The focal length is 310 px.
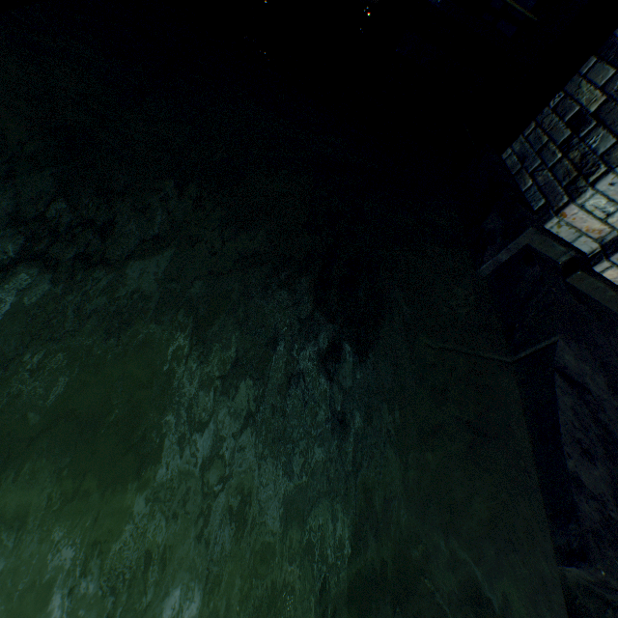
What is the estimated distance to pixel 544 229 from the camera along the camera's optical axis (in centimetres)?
174

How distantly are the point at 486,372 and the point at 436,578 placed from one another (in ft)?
2.96

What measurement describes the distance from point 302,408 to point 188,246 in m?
0.93

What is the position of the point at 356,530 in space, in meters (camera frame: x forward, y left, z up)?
(1.08, -0.17, -0.77)

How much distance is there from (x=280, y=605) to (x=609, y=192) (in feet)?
7.36

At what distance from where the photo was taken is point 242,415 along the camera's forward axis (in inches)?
45.3

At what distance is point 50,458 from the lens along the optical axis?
889 millimetres

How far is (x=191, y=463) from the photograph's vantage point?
1.01 meters

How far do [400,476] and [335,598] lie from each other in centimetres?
41

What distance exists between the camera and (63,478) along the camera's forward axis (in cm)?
88

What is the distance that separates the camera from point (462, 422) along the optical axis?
4.34 ft

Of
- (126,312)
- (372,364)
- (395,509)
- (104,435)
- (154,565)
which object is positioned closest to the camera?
(154,565)

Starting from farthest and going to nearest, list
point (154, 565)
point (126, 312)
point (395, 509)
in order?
1. point (126, 312)
2. point (395, 509)
3. point (154, 565)

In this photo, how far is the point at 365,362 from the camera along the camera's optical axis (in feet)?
4.92

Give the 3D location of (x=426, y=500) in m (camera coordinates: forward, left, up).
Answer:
(1.09, -0.41, -0.68)

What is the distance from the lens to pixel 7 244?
118 cm

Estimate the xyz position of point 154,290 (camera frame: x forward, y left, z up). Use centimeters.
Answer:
(130, 65, 8)

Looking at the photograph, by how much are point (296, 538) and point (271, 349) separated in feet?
2.23

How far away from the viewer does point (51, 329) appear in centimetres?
107

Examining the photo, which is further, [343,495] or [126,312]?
[126,312]

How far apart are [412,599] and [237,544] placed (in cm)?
54

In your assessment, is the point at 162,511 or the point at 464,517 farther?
the point at 464,517

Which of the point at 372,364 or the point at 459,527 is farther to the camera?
the point at 372,364
